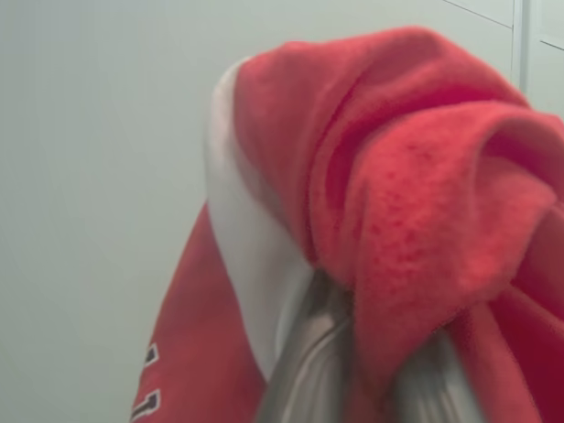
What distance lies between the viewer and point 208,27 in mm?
590

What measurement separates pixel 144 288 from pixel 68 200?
134 millimetres

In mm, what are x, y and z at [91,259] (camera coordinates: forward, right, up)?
(569, -216, -54)

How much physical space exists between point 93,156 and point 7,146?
0.082 m

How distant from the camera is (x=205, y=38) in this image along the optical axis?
1.939 feet

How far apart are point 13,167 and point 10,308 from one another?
153mm

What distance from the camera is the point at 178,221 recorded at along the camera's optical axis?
59.8 cm

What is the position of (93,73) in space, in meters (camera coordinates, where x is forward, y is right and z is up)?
(0.554, -0.214, 0.160)

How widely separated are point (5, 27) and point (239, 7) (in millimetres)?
261

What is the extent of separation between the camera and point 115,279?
579mm

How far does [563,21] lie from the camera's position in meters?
0.759

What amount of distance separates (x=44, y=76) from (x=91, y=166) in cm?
10.9

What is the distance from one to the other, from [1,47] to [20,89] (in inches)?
1.86

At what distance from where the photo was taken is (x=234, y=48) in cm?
60.4

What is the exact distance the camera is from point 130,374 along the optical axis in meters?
0.590

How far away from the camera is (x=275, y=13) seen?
61.7 cm

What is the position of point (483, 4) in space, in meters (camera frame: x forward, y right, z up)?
(0.729, 0.354, 0.370)

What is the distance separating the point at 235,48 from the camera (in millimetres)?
605
